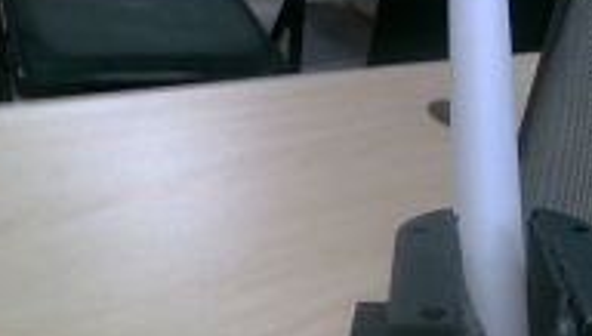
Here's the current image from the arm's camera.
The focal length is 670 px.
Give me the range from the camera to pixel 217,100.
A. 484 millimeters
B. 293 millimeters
A.
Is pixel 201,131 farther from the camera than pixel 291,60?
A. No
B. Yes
A.
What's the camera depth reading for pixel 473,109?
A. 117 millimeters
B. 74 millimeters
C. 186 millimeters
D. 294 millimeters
A.
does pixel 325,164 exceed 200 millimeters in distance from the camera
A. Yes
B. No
A.
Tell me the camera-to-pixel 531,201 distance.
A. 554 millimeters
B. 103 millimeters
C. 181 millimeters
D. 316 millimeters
D.
